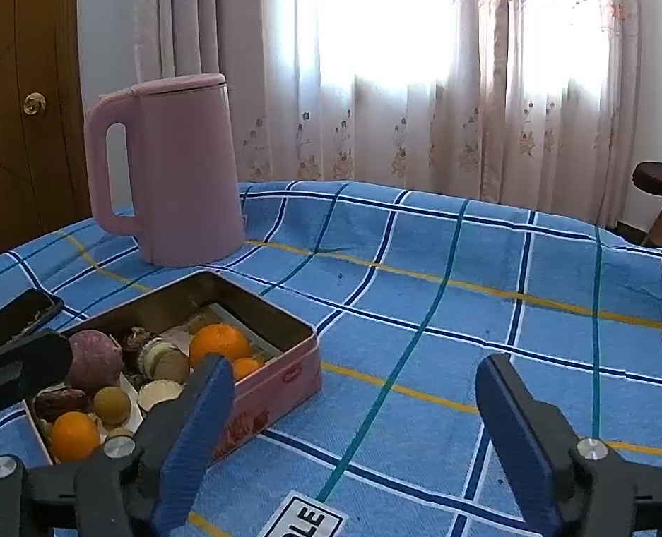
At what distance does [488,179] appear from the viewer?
1547mm

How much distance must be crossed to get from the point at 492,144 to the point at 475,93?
246 millimetres

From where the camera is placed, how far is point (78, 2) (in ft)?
2.690

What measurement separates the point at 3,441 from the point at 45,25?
3.429 ft

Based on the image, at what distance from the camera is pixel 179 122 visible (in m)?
0.432

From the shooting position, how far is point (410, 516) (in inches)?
8.24

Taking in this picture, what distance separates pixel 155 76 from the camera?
0.890 m

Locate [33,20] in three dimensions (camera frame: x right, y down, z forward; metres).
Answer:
(-0.765, -0.609, 0.766)

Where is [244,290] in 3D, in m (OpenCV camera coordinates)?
(-0.070, 0.018, 0.349)

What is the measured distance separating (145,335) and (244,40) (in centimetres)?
90.7

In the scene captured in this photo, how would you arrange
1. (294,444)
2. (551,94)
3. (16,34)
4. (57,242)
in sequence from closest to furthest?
(294,444) → (57,242) → (16,34) → (551,94)

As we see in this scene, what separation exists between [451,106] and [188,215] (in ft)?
3.809

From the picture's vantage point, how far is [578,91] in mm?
1677

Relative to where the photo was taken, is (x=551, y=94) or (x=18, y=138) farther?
(x=551, y=94)

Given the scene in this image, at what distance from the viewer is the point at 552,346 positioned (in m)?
0.329

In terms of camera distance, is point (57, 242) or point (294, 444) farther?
point (57, 242)

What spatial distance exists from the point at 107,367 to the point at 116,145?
907 millimetres

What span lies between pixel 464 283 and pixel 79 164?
103.2cm

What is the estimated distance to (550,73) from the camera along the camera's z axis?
1.525 meters

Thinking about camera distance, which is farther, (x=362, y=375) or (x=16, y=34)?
(x=16, y=34)

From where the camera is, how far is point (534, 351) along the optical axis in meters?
0.325

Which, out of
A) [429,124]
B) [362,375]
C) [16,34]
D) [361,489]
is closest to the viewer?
[361,489]

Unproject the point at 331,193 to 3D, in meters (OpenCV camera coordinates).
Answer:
(0.001, -0.093, 0.535)
